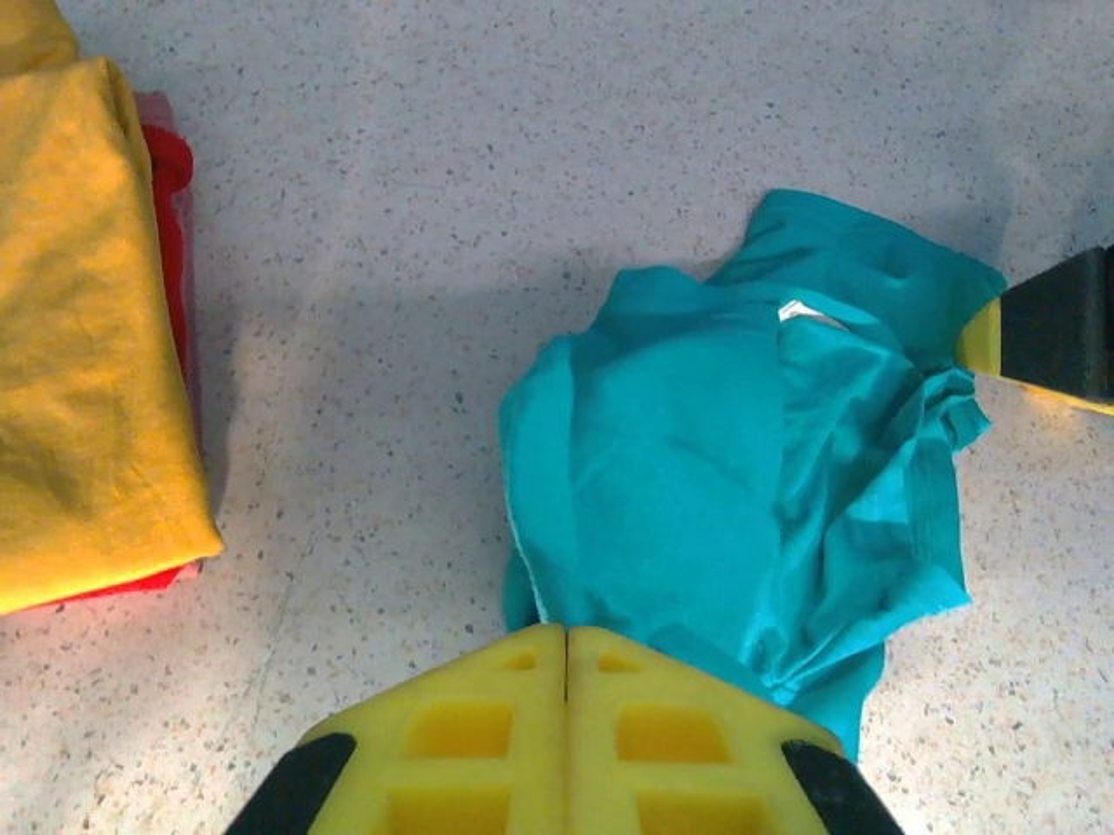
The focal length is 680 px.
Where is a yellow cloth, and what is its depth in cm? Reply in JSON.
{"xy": [101, 482], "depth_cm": 23.3}
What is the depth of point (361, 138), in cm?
35.5
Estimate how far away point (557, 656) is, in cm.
8.0
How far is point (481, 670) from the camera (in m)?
0.077
